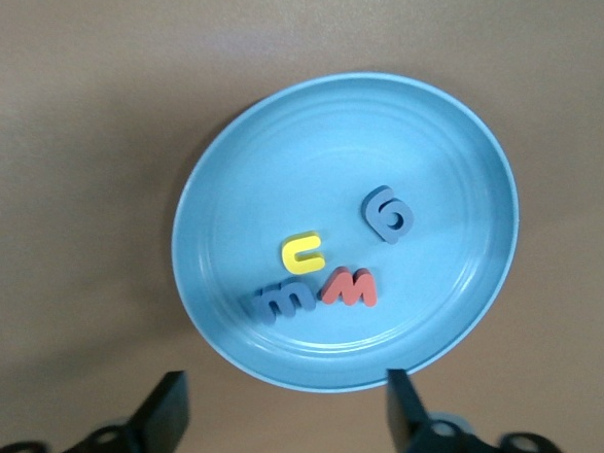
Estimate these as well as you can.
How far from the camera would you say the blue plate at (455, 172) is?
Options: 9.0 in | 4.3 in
9.0 in
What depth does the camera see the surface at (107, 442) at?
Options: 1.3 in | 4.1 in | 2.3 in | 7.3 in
4.1 in
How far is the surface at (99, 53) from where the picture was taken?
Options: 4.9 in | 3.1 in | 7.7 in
7.7 in
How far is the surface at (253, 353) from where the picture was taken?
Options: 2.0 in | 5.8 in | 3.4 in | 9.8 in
9.8 in
